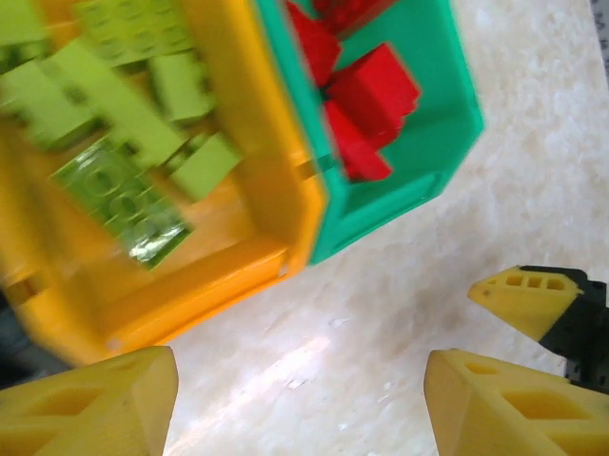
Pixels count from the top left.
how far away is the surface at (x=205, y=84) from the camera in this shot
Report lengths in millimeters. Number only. 195
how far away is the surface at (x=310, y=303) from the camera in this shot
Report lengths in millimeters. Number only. 261
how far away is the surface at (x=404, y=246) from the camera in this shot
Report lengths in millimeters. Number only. 299
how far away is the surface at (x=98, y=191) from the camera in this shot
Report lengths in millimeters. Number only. 179
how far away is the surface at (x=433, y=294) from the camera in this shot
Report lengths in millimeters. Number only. 314
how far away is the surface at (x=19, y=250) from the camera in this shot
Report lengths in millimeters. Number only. 120
